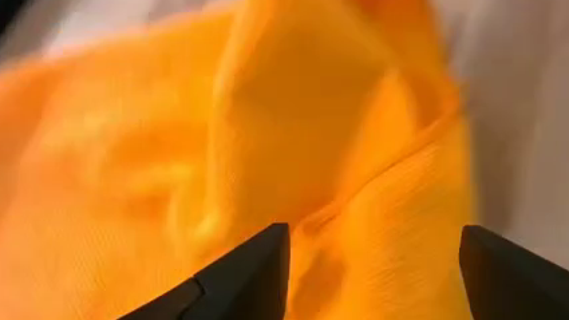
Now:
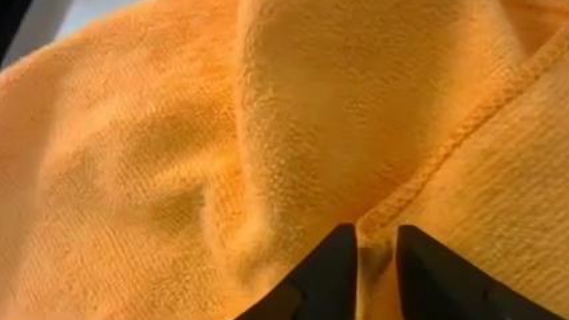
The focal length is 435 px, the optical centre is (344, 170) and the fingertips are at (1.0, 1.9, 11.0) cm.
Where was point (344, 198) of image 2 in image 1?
[284, 208]
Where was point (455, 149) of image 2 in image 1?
[365, 185]
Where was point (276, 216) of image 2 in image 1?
[229, 217]
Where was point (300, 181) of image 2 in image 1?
[251, 194]
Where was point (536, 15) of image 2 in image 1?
[432, 98]
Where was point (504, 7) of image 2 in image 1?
[411, 90]
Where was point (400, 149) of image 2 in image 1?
[328, 178]
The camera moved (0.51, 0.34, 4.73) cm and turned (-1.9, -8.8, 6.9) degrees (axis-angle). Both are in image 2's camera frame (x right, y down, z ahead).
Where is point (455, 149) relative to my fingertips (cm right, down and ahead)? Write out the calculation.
Match in image 1: (365, 185)
Lens distortion: small
With the camera's turn undone = (365, 185) rotated by (1.9, 8.8, -6.9) degrees = (434, 164)
Disparity in x = 434 - 455 = -21 px
Pixels from centre = 434 - 344 = 90 px
Depth = (focal length × move right - pixels from centre × move ahead) / disparity = (435 × 0.51 - 90 × 4.73) / (-21) = (221.85 - 425.7) / (-21) = -203.85 / (-21) = 9.7 cm
Right of the camera = (x - centre x) × depth / focal length = (455 - 344) × 9.7 / 435 = 2.5 cm
Down from the camera = (y - centre y) × depth / focal length = (149 - 170) × 9.7 / 435 = -0.5 cm
From the fingertips = (right, down, depth) - fingertips = (2.5, -0.5, 9.7) - (1.0, 1.9, 11.0) = (1.5, -2.4, -1.3) cm
Is that point where the fingertips would close? no
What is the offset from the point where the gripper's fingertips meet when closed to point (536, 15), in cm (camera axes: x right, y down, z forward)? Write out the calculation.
Match in image 1: (432, 98)
Lens distortion: small
With the camera's turn undone = (432, 98) rotated by (1.9, 8.8, -6.9) degrees = (494, 65)
Disparity in y = 65 - 15 = 50 px
Pixels from centre = 65 - 170 = -105 px
Depth = (focal length × move down - pixels from centre × move ahead) / disparity = (435 × 0.34 - (-105) × 4.73) / 50 = (147.9 - (-496.65)) / 50 = 644.55 / 50 = 12.9 cm
Right of the camera = (x - centre x) × depth / focal length = (536 - 344) × 12.9 / 435 = 5.7 cm
Down from the camera = (y - centre y) × depth / focal length = (15 - 170) × 12.9 / 435 = -4.6 cm
From the fingertips = (right, down, depth) - fingertips = (5.7, -4.6, 12.9) - (1.0, 1.9, 11.0) = (4.7, -6.5, 1.9) cm
Is that point where the fingertips would close? no
